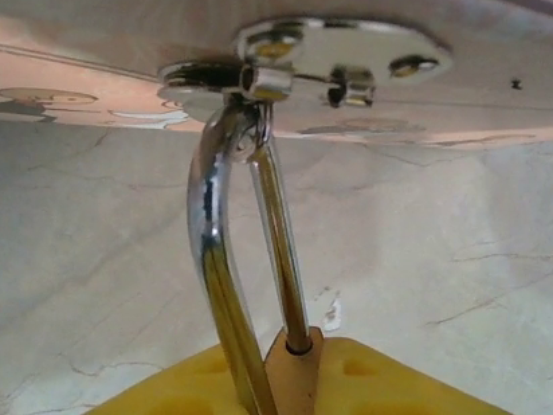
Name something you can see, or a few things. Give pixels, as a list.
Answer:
- hasp (326,55)

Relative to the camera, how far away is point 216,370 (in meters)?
0.082

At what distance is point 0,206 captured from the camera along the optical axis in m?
0.130

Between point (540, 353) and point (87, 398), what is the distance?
0.469ft

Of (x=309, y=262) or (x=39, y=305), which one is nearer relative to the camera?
(x=39, y=305)

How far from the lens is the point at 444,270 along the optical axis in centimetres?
16.8

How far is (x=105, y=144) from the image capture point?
0.451 feet

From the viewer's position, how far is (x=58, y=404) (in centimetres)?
13.4

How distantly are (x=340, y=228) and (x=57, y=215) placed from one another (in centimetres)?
7.8

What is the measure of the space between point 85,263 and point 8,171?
0.030 m

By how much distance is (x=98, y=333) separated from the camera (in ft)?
0.449

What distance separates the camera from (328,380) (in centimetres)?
7.8

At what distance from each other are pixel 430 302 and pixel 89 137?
0.112m

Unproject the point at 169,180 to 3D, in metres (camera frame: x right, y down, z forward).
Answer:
(-0.029, -0.007, 0.143)

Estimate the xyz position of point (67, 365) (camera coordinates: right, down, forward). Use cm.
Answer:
(-5.2, 3.9, 13.4)

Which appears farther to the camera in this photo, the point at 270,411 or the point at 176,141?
the point at 176,141

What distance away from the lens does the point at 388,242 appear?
0.531ft

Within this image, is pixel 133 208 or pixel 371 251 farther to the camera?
pixel 371 251
